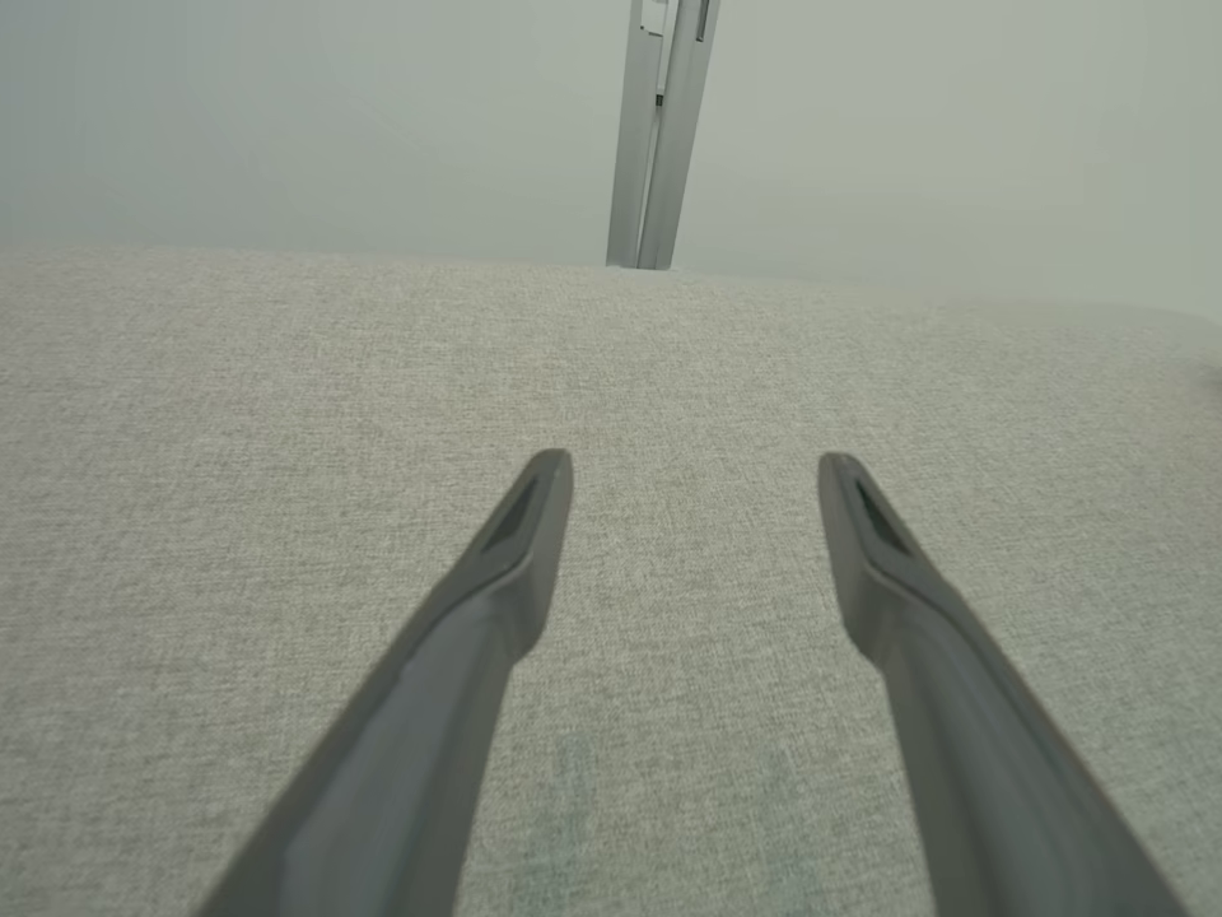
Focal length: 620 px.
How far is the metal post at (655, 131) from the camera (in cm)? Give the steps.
True size ≈ 7.6 cm
Endpoints: (620, 126), (694, 137)
Size in the image = √((694 - 620)² + (137 - 126)²) = 75 px
Depth = focal length · true size / size in the image = 620 · 7.6 / 75 = 62.8 cm
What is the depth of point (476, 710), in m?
0.07
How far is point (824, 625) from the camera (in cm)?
18.5
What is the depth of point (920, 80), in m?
0.64
